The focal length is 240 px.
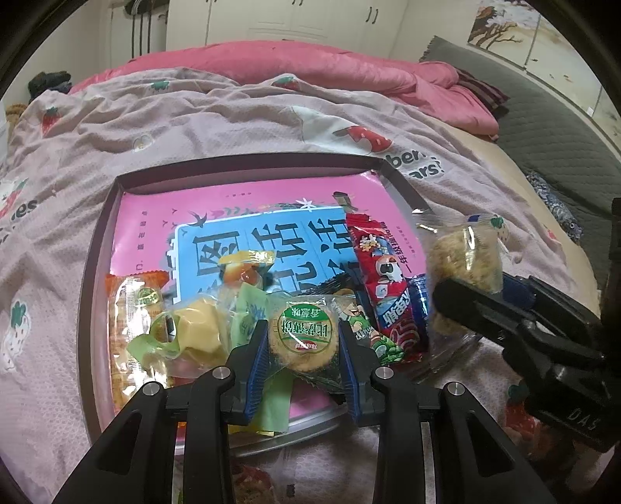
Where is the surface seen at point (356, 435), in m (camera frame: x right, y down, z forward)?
(0.032, 0.106, 0.119)

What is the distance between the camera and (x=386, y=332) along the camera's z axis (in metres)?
0.14

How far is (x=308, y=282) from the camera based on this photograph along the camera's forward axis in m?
0.17

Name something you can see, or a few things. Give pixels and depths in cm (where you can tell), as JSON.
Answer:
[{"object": "round green-labelled biscuit pack", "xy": [305, 333], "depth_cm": 10.5}, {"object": "pink book", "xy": [272, 197], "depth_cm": 22.1}, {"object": "shallow tray", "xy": [97, 248]}]

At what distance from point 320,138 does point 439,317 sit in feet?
0.96

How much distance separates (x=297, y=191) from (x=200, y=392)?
8.12 inches

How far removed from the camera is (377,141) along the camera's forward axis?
29.7 centimetres

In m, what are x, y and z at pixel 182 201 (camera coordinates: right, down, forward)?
(-0.114, -0.060, 0.195)

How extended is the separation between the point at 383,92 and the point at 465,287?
0.85 meters

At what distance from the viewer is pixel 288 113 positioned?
0.958 feet

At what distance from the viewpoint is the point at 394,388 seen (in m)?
0.07

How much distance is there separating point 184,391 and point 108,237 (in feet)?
0.51

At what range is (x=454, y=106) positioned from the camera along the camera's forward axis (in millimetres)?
759

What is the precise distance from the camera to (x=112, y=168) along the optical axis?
0.644 ft

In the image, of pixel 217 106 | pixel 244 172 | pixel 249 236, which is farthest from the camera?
pixel 217 106

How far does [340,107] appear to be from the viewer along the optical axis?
14.00 inches

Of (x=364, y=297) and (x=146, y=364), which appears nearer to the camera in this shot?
(x=146, y=364)

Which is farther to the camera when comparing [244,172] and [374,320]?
[244,172]
